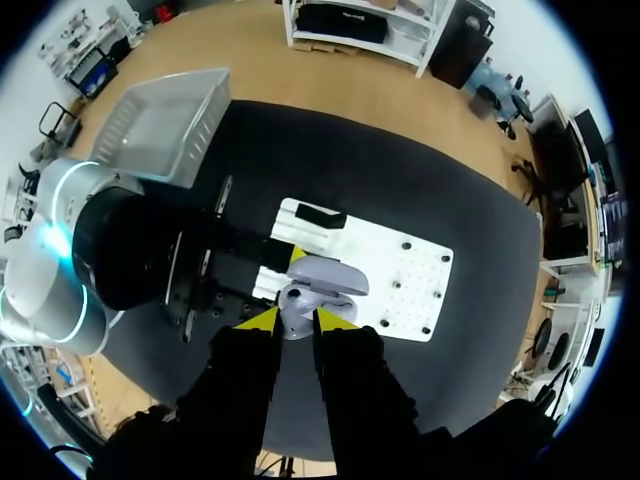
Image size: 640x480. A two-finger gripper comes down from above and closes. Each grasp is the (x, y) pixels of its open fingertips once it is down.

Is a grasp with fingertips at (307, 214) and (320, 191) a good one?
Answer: No

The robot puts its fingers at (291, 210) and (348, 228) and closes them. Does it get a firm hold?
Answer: Yes

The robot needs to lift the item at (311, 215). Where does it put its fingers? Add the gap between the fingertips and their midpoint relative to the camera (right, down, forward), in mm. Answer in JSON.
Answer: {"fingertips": [[315, 234], [323, 207]], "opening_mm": 42, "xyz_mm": [19, -19, 306]}

